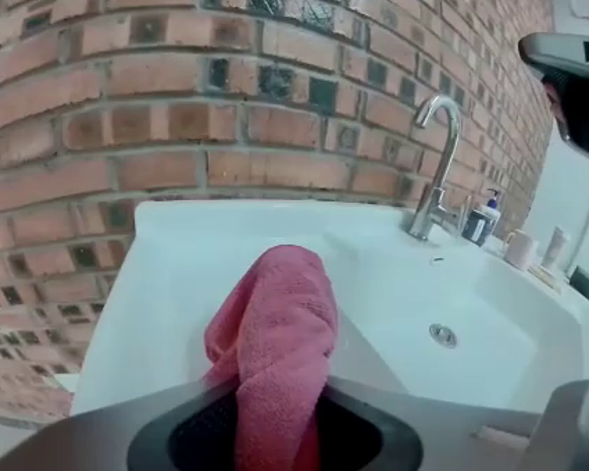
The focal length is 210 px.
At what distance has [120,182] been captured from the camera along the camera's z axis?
0.228m

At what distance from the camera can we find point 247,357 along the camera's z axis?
80mm

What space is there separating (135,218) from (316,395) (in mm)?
291

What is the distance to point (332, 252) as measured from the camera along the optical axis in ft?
1.044

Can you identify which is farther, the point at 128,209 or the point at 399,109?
the point at 399,109

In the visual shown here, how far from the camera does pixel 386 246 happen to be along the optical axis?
36.1 centimetres

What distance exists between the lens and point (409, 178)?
1.450 ft

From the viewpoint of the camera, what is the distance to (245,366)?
78 mm

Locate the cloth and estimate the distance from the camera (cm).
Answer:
(277, 342), 8.1 cm

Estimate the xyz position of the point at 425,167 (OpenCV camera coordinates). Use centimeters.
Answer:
(29.7, -16.1, 45.0)

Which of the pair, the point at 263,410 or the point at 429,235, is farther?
the point at 429,235

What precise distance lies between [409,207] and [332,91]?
311mm

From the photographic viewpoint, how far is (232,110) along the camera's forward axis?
0.260 metres

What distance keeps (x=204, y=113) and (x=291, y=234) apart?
21.3cm

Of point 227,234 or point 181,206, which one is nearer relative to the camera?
point 181,206

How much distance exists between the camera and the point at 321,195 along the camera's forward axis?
37.2 cm

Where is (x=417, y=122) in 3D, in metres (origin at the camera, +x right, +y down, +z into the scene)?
(0.186, -0.174, 0.293)

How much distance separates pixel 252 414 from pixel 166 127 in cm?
30.9
